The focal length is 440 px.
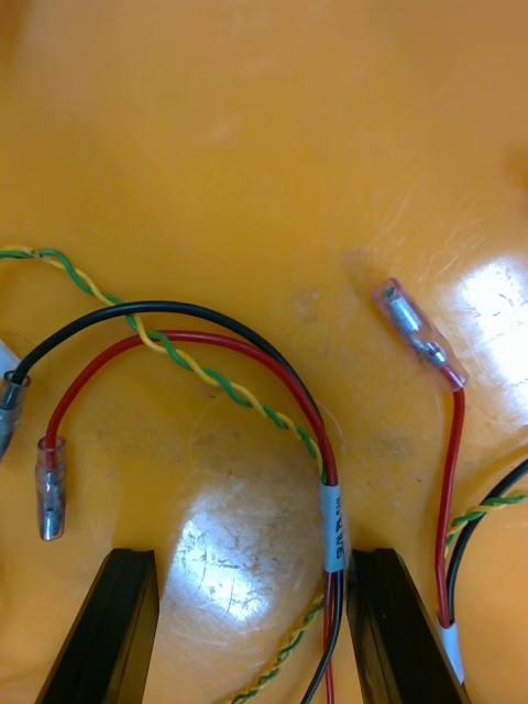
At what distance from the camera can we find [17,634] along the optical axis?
0.110 metres

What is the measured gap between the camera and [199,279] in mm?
75

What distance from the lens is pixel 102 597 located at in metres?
0.085

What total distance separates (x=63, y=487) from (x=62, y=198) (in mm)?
58

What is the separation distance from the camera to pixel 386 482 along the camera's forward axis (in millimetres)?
91

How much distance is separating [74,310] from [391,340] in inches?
2.26

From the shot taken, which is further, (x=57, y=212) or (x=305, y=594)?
(x=305, y=594)

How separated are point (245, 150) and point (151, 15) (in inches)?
0.87

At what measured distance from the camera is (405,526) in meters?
0.095

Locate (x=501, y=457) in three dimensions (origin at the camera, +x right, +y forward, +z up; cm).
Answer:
(5.0, 8.8, -2.1)

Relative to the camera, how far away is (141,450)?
8.9 cm

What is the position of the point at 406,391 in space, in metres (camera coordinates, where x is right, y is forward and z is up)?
(0.029, 0.083, -0.007)

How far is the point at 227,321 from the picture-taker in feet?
0.250

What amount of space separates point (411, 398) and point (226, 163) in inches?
2.13

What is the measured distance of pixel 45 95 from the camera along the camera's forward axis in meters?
0.065

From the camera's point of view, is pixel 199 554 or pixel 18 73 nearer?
pixel 18 73

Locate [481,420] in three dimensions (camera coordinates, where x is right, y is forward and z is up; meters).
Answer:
(0.045, 0.085, -0.014)

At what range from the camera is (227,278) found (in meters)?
0.075

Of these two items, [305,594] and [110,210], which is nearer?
[110,210]

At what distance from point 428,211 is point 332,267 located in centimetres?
1.8
